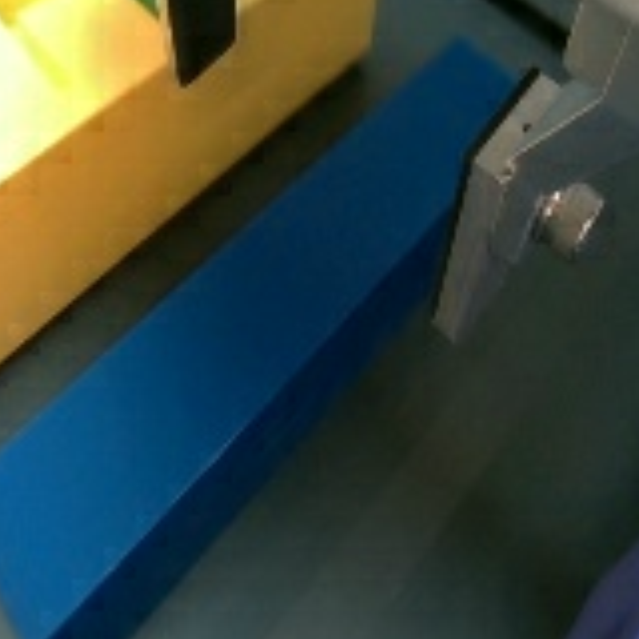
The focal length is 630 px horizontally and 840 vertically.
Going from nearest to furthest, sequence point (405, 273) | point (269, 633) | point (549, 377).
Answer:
point (269, 633)
point (405, 273)
point (549, 377)

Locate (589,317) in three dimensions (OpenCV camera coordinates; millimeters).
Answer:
(95, -1, 226)

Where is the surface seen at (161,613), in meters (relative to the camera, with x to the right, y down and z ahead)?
(-0.043, 0.060, 0.169)

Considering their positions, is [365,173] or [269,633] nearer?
[269,633]

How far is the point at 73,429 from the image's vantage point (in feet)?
0.490

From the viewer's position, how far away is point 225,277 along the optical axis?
17.3 cm

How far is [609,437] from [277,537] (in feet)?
0.359

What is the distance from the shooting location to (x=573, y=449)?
20.2 centimetres

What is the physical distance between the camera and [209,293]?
0.559ft

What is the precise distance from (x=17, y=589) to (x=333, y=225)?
0.357ft

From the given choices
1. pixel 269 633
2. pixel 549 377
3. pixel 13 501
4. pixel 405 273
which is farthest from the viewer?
pixel 549 377

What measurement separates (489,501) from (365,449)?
3.9 centimetres

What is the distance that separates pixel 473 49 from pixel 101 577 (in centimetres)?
18.1

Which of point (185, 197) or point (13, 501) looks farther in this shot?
point (185, 197)

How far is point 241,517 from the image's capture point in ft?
0.598

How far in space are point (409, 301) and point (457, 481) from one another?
46 millimetres

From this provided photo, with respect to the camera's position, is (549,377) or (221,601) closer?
(221,601)

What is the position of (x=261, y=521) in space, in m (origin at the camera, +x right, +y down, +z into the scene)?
(-0.017, 0.044, 0.182)

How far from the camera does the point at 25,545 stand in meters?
0.136

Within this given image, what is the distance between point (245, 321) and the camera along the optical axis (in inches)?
6.60

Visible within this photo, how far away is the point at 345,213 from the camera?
0.615 ft

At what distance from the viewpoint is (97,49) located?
0.610ft
